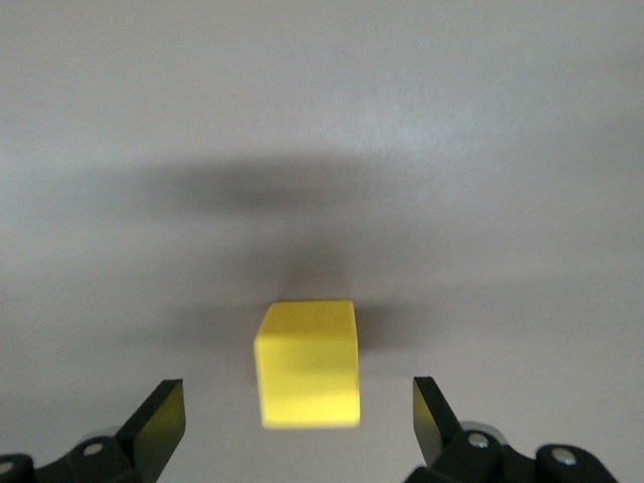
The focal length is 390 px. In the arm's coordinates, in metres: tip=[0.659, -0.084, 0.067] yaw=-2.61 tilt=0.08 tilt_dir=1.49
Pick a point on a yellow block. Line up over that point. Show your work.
Yellow block: pixel (307, 339)
Where the gripper would land: (304, 355)
Gap right in the image ~ 0.001 m
Gap up in the image ~ 0.008 m
Image right, in the arm's axes = (cos(yaw), sin(yaw)) = (cos(-2.61), sin(-2.61)) = (-0.862, -0.507)
Image up, in the arm's axes = (-sin(yaw), cos(yaw)) = (0.507, -0.862)
Move = gap right * image right + gap up * image up = 0.001 * (-0.862, -0.507) + 0.008 * (0.507, -0.862) = (0.003, -0.007) m
New position = tip + move = (0.659, -0.084) + (0.003, -0.007) = (0.662, -0.091) m
Length of the move = sqrt(0.003**2 + (-0.007)**2) = 0.008 m
Already lined up (within 0.02 m)? 0.008 < 0.02, so yes
